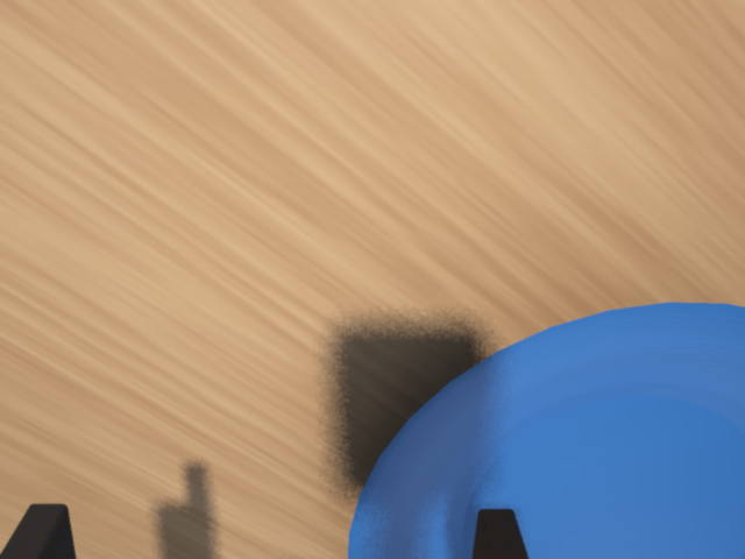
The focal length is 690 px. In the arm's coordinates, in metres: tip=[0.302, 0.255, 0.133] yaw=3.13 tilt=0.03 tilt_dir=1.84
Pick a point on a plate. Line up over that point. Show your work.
Plate: pixel (577, 445)
Where the gripper would land: (301, 326)
Error right in the picture ≈ 0.091 m
Error up in the picture ≈ -0.041 m
Picture right, in the arm's axes = (cos(yaw), sin(yaw)) = (cos(3.13), sin(3.13)) = (-1.000, 0.012)
Picture up, in the arm's axes = (-sin(yaw), cos(yaw)) = (-0.012, -1.000)
Move = error right × picture right + error up × picture up = 0.091 × (-1.000, 0.012) + (-0.041) × (-0.012, -1.000) = (-0.091, 0.042) m
New position = tip + move = (0.302, 0.255) + (-0.091, 0.042) = (0.211, 0.297) m
Length of the move = √((-0.091)² + 0.042²) = 0.100 m
Lined up before the move (within 0.02 m)? 0.100 ≥ 0.02, so no
